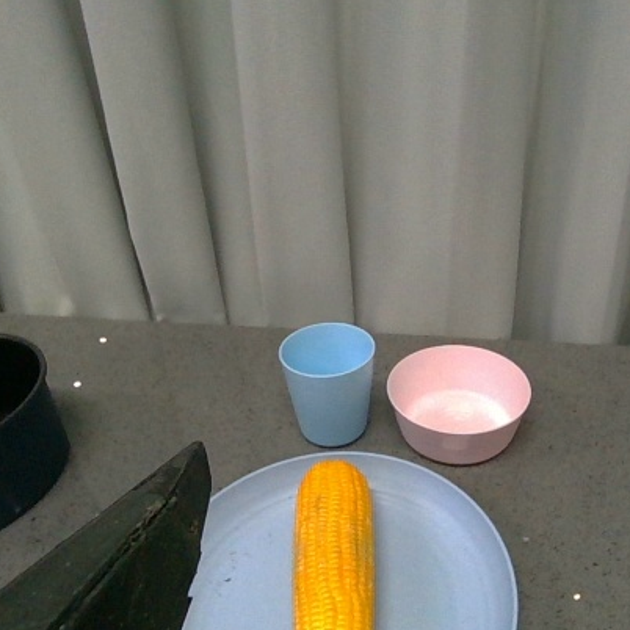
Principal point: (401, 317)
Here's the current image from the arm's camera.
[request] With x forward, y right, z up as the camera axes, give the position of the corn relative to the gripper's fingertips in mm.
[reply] (265, -47, -125)
